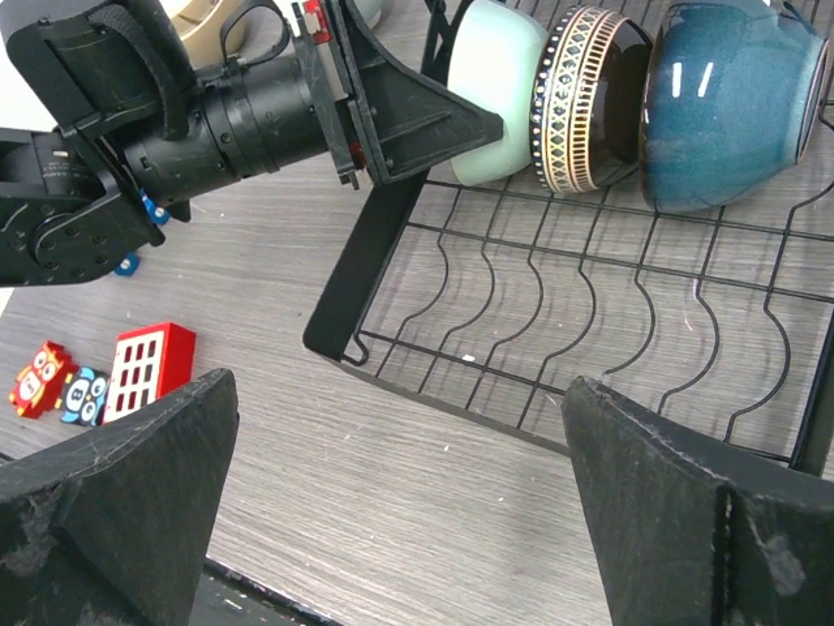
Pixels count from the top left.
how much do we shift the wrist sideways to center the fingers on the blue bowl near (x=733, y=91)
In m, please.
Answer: right: 0.154 m
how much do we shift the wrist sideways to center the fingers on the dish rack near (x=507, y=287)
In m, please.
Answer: right: 0.072 m
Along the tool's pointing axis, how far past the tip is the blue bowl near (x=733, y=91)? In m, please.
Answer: 0.166 m
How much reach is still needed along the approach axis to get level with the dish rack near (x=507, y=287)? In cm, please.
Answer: 19.0 cm
